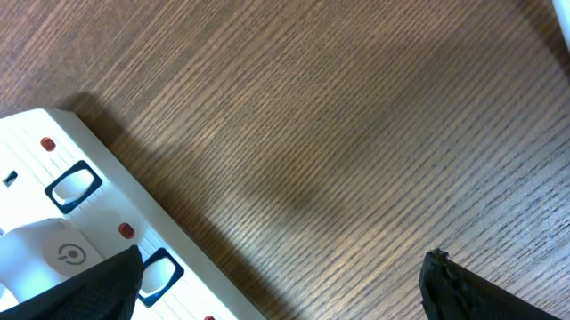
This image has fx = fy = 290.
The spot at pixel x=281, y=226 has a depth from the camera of 14.1 cm.
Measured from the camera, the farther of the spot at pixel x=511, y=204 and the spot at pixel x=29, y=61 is the spot at pixel x=29, y=61.
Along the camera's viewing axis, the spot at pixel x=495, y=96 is 12.7 cm out.
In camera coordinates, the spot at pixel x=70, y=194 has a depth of 12.8 cm.
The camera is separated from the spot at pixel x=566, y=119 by 12.3 cm.
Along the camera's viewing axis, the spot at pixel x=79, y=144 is 13.3 cm out.
